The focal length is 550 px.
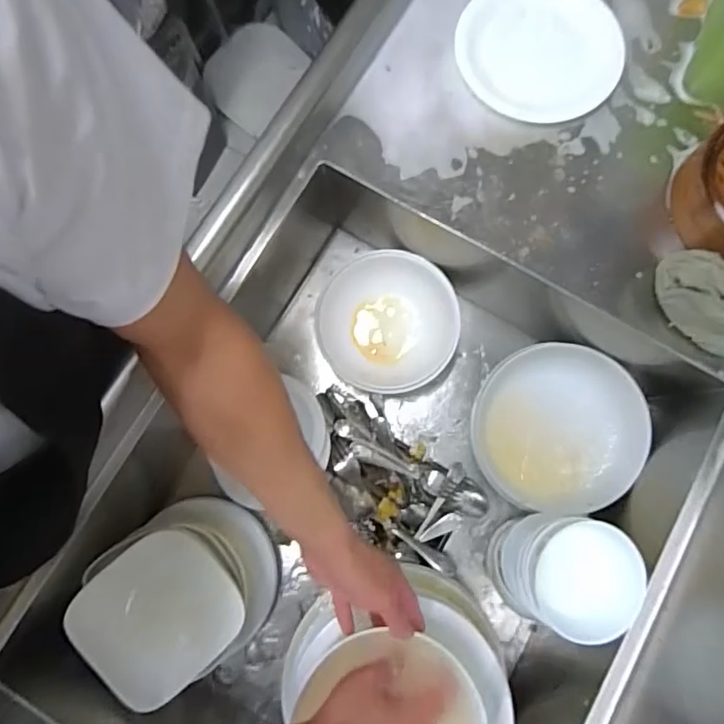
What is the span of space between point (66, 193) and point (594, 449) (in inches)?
25.63

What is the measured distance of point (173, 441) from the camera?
2.441 ft

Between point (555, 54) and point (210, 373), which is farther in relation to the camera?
point (555, 54)

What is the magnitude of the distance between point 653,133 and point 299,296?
49.2 cm

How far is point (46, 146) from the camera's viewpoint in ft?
0.682

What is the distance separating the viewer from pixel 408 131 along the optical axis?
60.0 centimetres

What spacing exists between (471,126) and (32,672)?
727 millimetres

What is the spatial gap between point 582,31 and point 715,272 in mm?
329

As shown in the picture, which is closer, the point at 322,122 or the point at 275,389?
the point at 275,389

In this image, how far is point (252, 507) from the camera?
2.377 ft

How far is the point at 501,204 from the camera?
1.902ft

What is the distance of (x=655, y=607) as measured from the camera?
21.15 inches

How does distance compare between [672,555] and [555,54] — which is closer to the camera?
[672,555]

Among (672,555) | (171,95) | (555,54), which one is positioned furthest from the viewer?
(555,54)

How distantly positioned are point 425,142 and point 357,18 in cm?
14.6

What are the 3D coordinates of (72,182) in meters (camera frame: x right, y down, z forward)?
(-0.117, -0.074, 0.223)

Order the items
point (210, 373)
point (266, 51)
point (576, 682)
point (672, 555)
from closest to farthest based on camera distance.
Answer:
point (210, 373)
point (672, 555)
point (576, 682)
point (266, 51)

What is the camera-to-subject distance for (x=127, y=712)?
0.596 meters

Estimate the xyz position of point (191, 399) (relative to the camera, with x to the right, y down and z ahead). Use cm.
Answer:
(-12.3, 2.6, 40.7)

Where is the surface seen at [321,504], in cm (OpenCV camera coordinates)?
(-3.3, 11.8, 47.3)

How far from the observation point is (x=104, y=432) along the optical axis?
563 mm

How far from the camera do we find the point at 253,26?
4.646 feet

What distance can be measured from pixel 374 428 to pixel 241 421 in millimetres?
334
